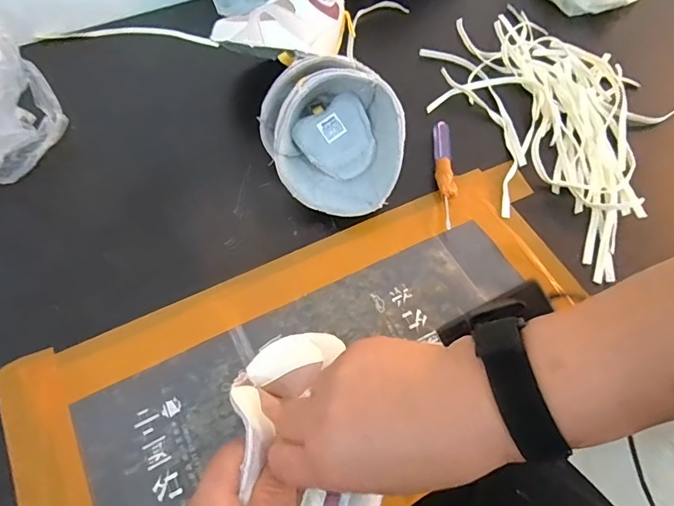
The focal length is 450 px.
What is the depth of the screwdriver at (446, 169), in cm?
42.6
